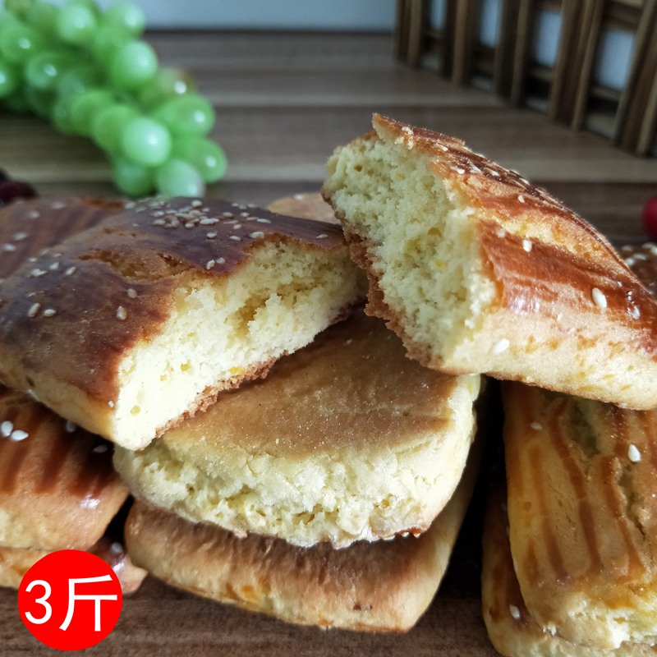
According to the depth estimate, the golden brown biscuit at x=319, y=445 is 17.7 cm from the camera.
